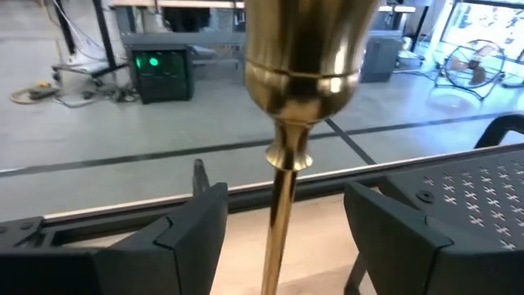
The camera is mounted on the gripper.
Question: my fingertips and the gold cup: how far apart? No need to be exact.
Answer: The gold cup is 3 in away.

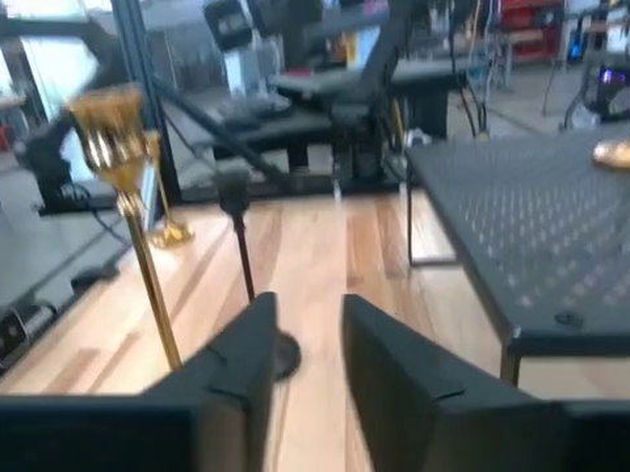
Question: my fingertips and the tall gold holder at x=106, y=109: how far apart? No need to be exact.
Answer: The tall gold holder at x=106, y=109 is 4 in away.

